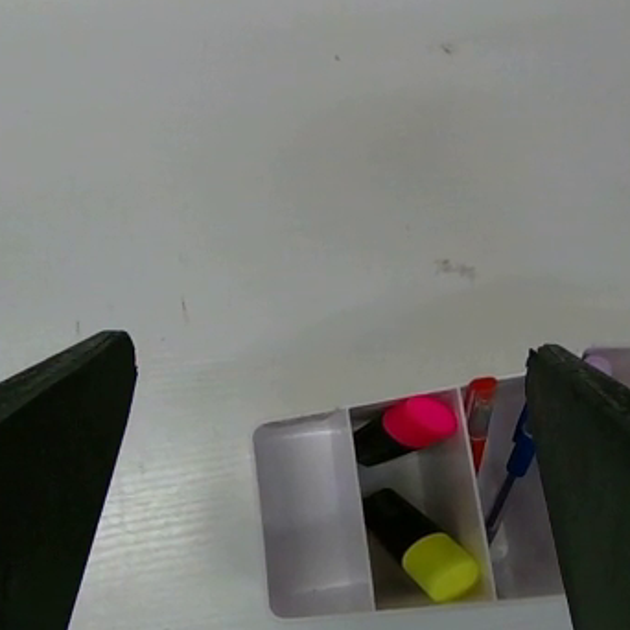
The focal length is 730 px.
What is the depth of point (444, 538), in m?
0.344
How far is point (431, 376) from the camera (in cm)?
45.0
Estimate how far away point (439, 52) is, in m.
0.524
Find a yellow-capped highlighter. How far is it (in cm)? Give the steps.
Location: (435, 560)
Edges: (400, 562), (436, 525)
Apparent span = sqrt((436 - 400)^2 + (562 - 525)^2) = 52 px
Actual span: about 2.5 cm
Distance from the camera = focal length * actual span / apparent span = 730 * 2.5 / 52 = 35.1 cm
